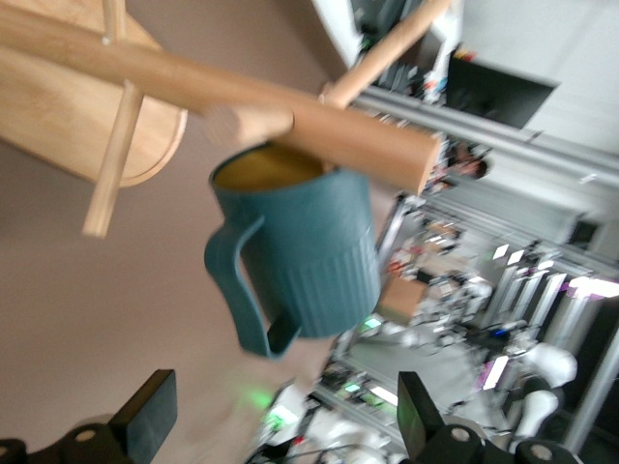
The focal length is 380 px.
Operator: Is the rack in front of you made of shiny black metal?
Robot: No, it's light-coloured wood.
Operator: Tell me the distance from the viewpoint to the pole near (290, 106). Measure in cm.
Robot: 15.6 cm
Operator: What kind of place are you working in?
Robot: It looks like a robotics lab or workshop, with metal framing and equipment in the background.
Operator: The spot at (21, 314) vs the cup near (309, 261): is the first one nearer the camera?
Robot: Nope
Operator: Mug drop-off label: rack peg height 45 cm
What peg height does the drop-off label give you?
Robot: The label gives a peg height of 45 cm.
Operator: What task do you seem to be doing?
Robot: Handling a mug at a wooden rack
